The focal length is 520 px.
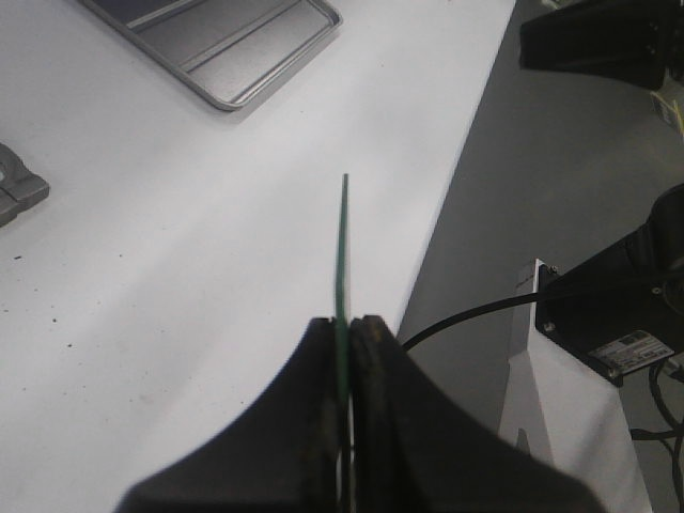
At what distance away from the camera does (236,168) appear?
365mm

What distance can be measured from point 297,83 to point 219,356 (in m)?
0.267

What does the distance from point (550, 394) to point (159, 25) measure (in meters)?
0.414

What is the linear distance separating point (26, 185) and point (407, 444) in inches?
10.36

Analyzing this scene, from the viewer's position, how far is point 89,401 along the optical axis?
0.775 feet

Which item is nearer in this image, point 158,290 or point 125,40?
point 158,290

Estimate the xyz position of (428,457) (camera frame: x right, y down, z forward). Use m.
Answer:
(0.010, 0.027, 0.062)

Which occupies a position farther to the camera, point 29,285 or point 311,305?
point 311,305

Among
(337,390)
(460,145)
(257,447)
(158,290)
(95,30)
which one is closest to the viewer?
(257,447)

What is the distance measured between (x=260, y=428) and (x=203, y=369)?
21.4 centimetres

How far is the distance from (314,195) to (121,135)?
137 mm

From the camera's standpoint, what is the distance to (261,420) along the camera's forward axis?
7.4 centimetres

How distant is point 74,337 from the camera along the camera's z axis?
24.8 cm

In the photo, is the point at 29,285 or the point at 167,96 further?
the point at 167,96

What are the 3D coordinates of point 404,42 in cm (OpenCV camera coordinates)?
(7.3, -22.6, 62.5)

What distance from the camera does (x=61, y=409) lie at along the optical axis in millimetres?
229

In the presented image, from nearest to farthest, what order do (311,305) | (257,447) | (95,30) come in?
(257,447)
(311,305)
(95,30)

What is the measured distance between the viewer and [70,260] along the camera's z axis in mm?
267

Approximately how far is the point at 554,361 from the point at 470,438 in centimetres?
40.0

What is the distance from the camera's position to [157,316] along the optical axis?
0.274 metres

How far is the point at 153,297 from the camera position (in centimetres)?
27.9

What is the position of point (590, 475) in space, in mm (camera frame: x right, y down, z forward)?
(185, 181, 395)

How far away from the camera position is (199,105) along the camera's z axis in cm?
37.9
